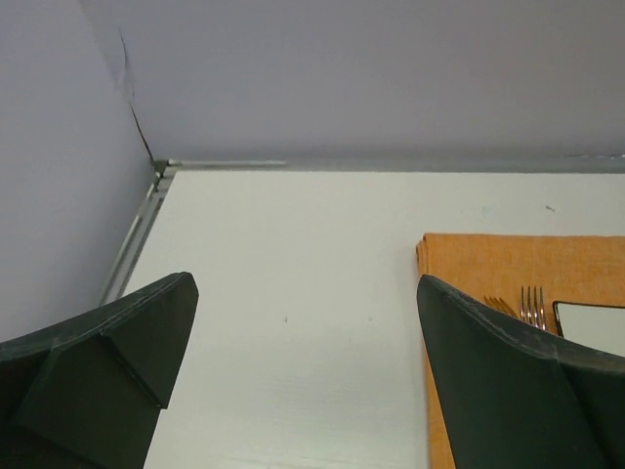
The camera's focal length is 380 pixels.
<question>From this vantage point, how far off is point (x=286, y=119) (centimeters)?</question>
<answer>approx. 53.0 cm</answer>
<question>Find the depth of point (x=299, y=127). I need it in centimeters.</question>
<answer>approx. 54.0 cm</answer>
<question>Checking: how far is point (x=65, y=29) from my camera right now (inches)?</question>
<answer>approx. 16.0 in</answer>
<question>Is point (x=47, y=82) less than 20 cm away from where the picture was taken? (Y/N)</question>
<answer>N</answer>
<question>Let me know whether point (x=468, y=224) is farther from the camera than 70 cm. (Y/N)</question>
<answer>N</answer>
